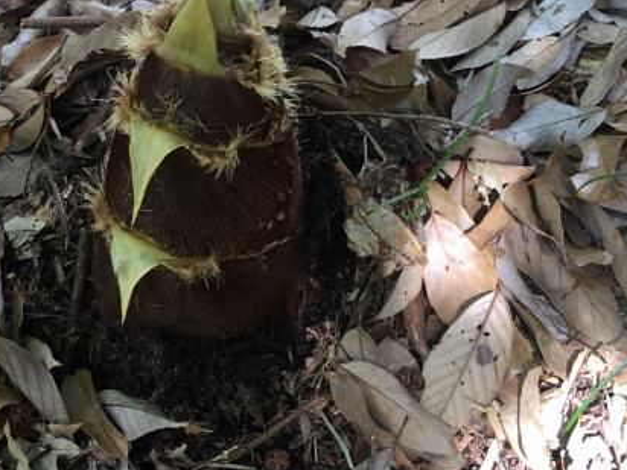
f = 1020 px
Operator: How far away does the ribbed brown husk at (207, 201) sit from the point where this was shot?
A) 49 cm B) 34 cm
Robot: A)
Operator: Can you tell how far the spot at (457, 352) is from the camera?
A) 59 cm B) 142 cm C) 38 cm D) 92 cm
Robot: A)
Operator: What's the distance from my viewpoint to the spot at (467, 437)?
A) 31 cm B) 58 cm C) 108 cm
Robot: B)
Operator: How far is the spot at (244, 393) located from the ribbed brown husk at (207, 201)?
A) 30 cm B) 15 cm
Robot: B)
